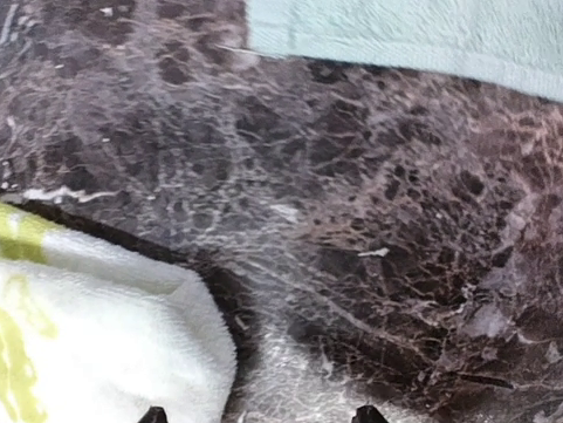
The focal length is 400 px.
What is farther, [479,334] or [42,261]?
[42,261]

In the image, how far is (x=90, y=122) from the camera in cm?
14.9

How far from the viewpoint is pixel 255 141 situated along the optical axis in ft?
0.407

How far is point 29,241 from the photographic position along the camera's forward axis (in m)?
0.151

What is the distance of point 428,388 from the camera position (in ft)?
0.358

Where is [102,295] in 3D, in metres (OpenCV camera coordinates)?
(-0.060, 0.028, 0.123)

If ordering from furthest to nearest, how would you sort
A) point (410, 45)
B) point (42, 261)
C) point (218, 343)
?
point (42, 261)
point (218, 343)
point (410, 45)

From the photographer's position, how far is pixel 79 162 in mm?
153

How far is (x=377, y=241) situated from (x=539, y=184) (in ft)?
0.163

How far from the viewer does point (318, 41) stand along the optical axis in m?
0.111

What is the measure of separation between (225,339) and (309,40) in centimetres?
9.7

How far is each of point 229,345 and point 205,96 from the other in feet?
0.271

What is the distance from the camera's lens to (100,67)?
0.480 feet

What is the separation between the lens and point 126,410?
0.420 feet

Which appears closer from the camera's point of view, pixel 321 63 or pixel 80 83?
pixel 321 63

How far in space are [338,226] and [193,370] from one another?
0.063 meters

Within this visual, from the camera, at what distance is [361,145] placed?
113 millimetres

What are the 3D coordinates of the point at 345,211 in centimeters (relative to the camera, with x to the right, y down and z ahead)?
(1.9, 0.0, 11.5)

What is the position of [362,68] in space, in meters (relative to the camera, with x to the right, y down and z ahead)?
(0.024, -0.042, 0.111)

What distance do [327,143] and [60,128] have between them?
11.9cm

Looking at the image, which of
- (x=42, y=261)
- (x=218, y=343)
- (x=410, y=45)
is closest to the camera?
(x=410, y=45)

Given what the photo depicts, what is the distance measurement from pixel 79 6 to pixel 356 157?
0.142 m
